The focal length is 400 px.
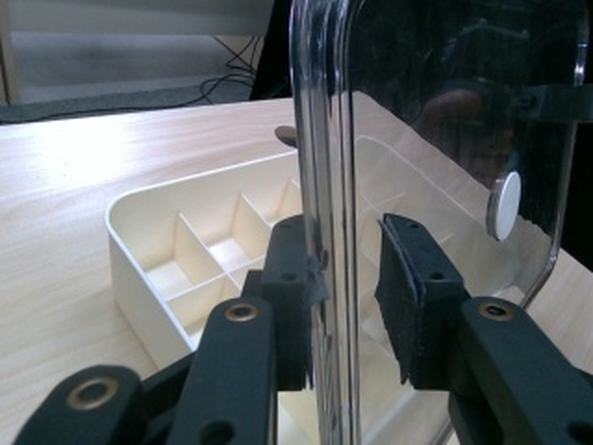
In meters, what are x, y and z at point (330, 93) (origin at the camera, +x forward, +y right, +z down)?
(0.073, 0.006, -0.023)

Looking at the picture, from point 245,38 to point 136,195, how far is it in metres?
1.919

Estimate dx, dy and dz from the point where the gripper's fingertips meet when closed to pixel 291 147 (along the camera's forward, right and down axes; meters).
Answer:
(0.395, -0.019, -0.096)

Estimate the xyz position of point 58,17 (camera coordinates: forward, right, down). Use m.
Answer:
(1.279, -0.750, -0.645)

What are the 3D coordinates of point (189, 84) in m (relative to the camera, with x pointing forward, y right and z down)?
(1.791, -0.471, -0.611)

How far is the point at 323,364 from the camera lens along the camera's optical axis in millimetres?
88

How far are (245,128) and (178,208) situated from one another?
0.230 meters

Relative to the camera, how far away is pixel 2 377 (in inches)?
9.11

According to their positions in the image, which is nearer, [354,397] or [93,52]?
[354,397]

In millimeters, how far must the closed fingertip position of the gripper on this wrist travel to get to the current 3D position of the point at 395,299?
29

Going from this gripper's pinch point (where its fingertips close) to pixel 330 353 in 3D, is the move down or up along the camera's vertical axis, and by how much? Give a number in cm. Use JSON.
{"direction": "down", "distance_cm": 2.6}

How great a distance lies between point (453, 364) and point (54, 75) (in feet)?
5.784

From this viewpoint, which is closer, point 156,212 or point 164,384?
point 164,384

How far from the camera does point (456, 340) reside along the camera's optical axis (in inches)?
2.90

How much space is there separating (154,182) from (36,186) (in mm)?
94

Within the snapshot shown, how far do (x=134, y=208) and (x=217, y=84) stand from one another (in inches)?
68.42

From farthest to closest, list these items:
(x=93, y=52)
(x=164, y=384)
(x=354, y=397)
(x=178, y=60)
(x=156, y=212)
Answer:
1. (x=178, y=60)
2. (x=93, y=52)
3. (x=156, y=212)
4. (x=354, y=397)
5. (x=164, y=384)

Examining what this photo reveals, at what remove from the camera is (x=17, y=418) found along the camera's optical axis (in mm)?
221

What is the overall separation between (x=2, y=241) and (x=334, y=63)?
1.014 ft

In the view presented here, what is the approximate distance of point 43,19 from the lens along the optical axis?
4.128ft

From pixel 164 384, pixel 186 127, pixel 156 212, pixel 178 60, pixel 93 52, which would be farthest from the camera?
pixel 178 60

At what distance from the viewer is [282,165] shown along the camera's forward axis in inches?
13.84

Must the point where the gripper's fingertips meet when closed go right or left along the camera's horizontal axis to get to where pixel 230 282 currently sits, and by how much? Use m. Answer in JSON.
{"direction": "left", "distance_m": 0.057}

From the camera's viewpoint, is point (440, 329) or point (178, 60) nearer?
point (440, 329)

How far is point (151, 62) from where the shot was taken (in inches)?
68.99

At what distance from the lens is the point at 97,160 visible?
376 millimetres

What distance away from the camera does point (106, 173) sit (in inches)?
14.52
